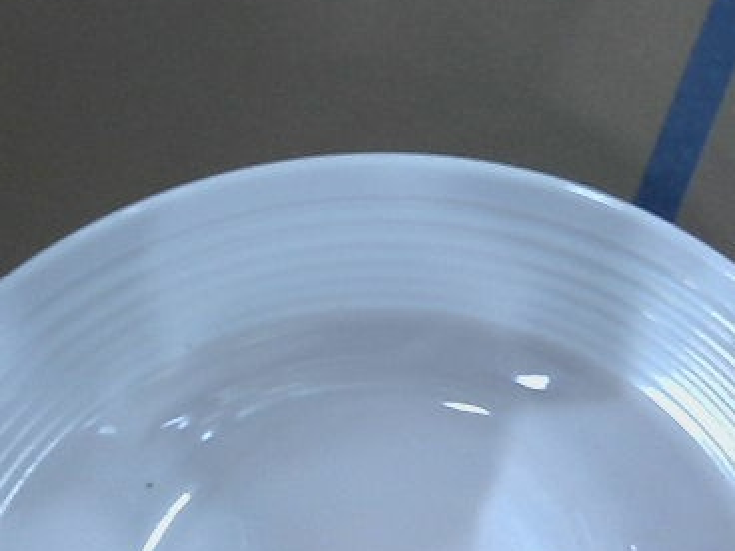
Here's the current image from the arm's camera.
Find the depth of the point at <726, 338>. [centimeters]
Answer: 16.8
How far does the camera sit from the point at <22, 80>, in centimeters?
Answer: 18.7
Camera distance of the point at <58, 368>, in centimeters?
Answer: 16.3
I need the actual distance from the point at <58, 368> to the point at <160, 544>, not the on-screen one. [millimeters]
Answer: 51
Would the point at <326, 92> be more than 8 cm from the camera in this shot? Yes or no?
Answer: Yes.
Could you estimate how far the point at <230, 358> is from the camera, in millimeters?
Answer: 173
